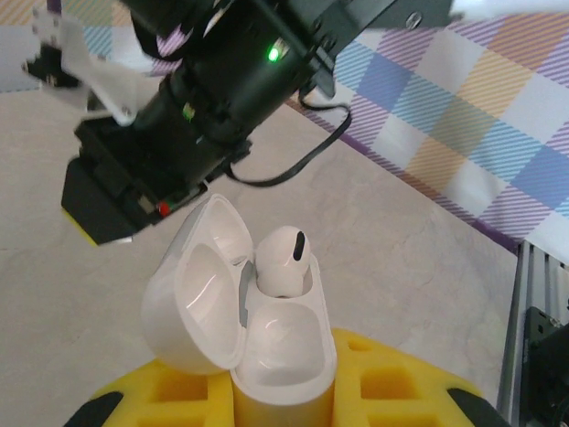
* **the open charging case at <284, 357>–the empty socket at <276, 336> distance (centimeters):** 0.5
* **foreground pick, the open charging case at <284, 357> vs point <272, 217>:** open charging case at <284, 357>
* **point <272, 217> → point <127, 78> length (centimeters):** 27.9
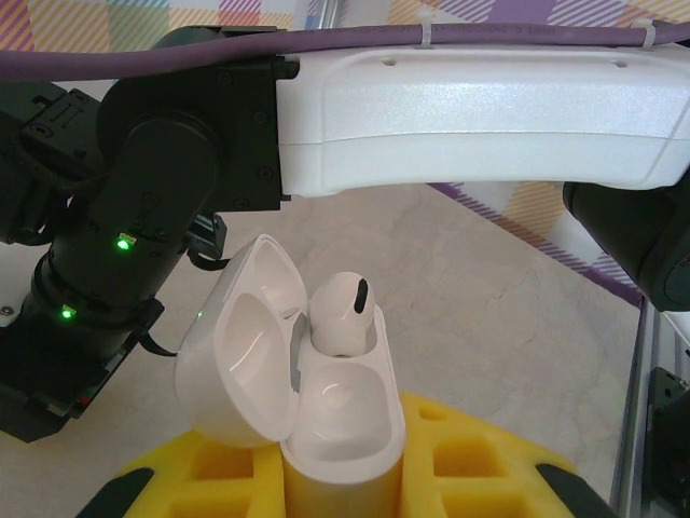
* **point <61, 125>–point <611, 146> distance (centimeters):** 22.6
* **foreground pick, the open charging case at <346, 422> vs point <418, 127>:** open charging case at <346, 422>
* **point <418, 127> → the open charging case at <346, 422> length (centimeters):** 12.6
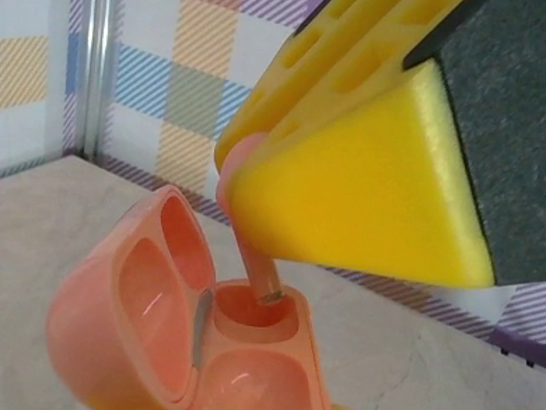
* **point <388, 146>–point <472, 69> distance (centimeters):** 1.3
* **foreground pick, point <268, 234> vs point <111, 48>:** point <268, 234>
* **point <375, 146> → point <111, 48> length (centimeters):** 80.4
